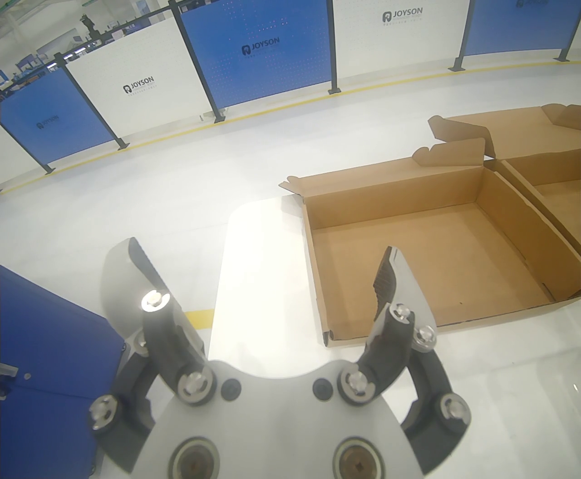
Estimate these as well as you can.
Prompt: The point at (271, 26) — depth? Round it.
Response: 2.1 m

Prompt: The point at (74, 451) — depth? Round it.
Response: 0.7 m

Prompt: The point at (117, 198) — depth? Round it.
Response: 2.1 m

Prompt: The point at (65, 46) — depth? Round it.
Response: 2.3 m

